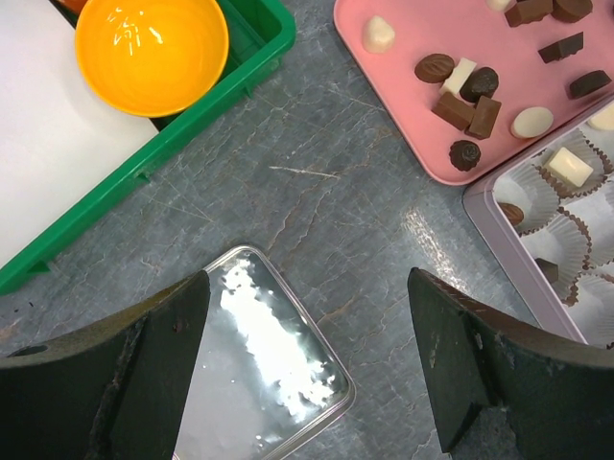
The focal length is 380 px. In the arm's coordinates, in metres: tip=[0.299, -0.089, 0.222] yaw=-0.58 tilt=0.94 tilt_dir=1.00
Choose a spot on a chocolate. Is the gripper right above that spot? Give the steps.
Chocolate: pixel (483, 83)
Spot straight below the gripper: (312, 264)
Offset right in the image ≈ 0.160 m
Offset up in the image ≈ 0.168 m
Image right, in the arm's axes = (cos(yaw), sin(yaw)) = (cos(-0.58), sin(-0.58)) = (0.836, -0.548)
Image up, in the arm's axes = (-sin(yaw), cos(yaw)) = (0.548, 0.836)
Move = offset right × image right + offset up × image up = 0.160 × (0.836, -0.548) + 0.168 × (0.548, 0.836) = (0.226, 0.053) m
Target = tip + move = (0.299, -0.089) + (0.226, 0.053) = (0.525, -0.036) m
Distance to move = √(0.226² + 0.053²) = 0.232 m
Lined up (within 0.02 m)? 0.232 ≥ 0.02, so no
